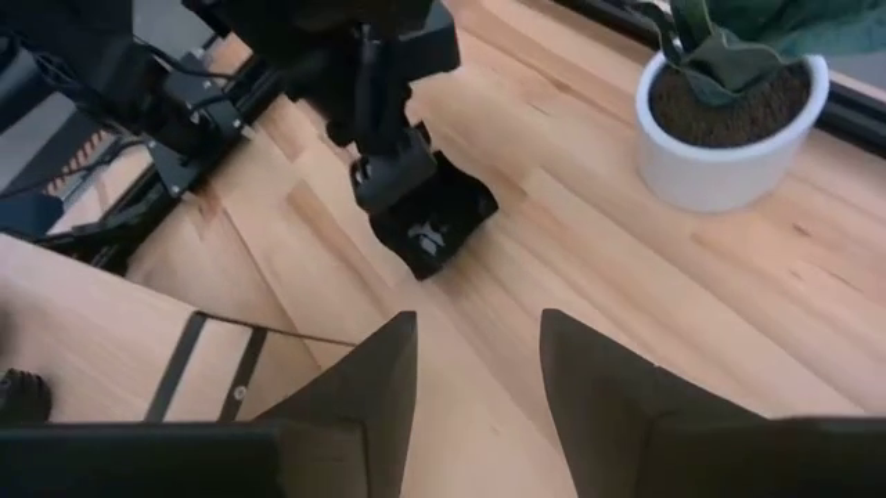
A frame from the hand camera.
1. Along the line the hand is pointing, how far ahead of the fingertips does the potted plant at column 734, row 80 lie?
146 millimeters
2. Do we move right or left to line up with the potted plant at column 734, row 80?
Right
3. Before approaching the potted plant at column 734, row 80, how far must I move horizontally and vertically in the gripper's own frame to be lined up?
Right by 138 millimeters, up by 59 millimeters
